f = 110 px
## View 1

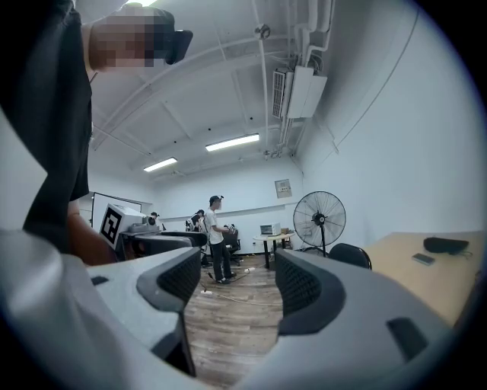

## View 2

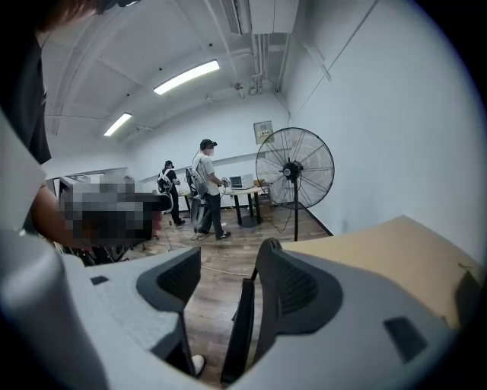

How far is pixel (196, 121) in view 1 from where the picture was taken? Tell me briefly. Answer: Maybe 2.43 m.
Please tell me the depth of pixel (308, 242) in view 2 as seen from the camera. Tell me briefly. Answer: Looks like 0.48 m.
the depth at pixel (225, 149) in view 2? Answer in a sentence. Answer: I'd say 3.01 m.
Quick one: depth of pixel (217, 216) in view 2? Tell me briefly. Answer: Roughly 1.84 m from the viewpoint.
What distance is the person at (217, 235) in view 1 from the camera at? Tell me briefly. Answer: 2.00 m, roughly.
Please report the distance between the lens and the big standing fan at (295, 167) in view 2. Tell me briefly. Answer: Estimated at 1.01 m.
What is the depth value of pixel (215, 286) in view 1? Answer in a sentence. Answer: I'd say 1.82 m.
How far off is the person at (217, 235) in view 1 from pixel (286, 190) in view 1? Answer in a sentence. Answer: It's about 2.63 m.
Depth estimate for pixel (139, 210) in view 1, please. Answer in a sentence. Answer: Pixel (139, 210) in view 1 sits about 2.21 m away.
